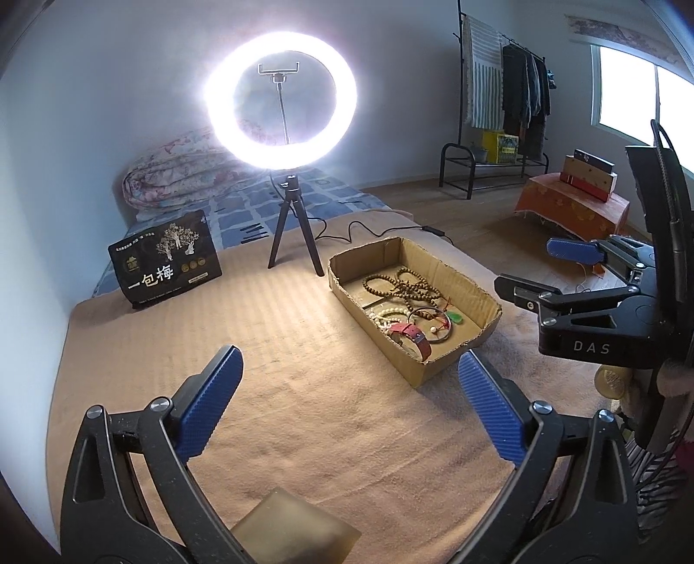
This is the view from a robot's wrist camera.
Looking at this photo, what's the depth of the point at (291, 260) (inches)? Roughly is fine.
Depth: 23 inches.

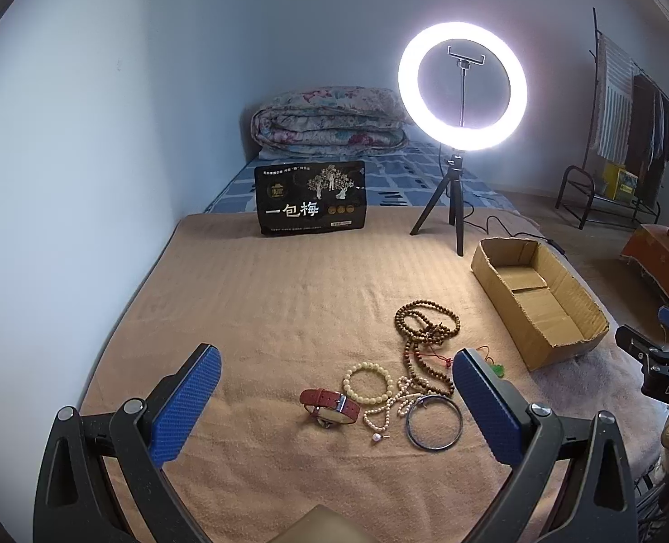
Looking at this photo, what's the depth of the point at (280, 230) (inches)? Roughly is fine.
Depth: 23 inches.

